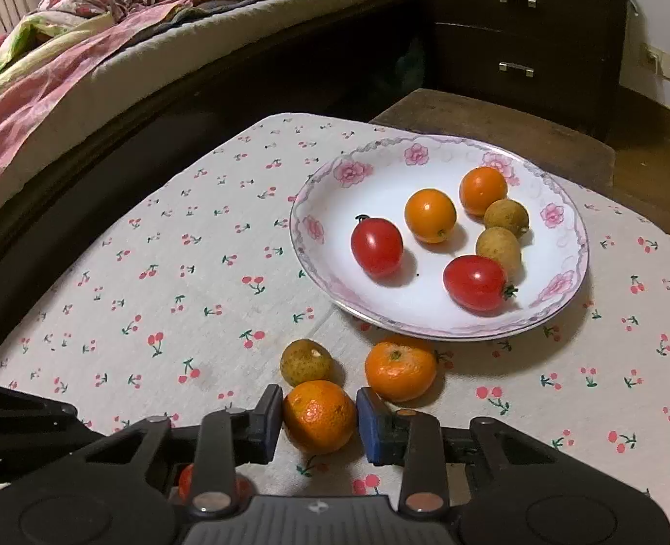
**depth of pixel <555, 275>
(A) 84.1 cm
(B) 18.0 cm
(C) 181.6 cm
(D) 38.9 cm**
B

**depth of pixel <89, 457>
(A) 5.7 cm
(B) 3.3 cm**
A

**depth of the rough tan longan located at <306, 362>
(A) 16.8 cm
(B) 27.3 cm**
A

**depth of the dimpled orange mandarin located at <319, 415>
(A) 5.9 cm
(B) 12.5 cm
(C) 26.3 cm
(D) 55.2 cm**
B

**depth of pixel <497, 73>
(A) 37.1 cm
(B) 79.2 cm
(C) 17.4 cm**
B

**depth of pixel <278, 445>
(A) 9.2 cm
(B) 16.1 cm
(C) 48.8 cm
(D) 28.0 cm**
B

